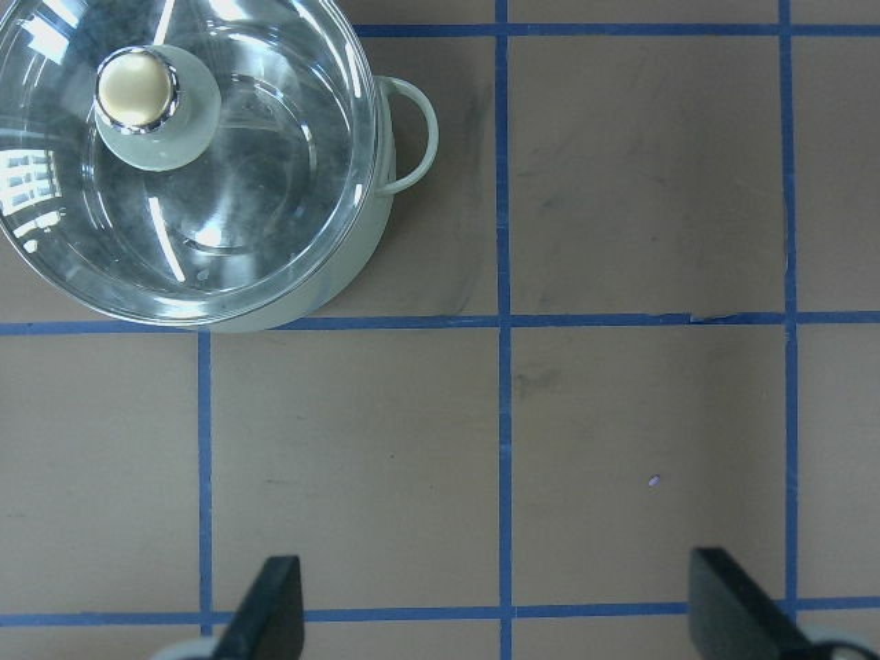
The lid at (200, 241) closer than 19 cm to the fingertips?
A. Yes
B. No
B
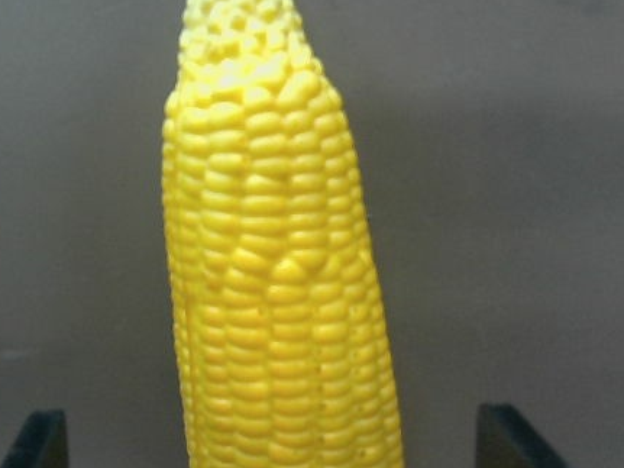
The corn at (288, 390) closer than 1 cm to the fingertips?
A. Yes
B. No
B
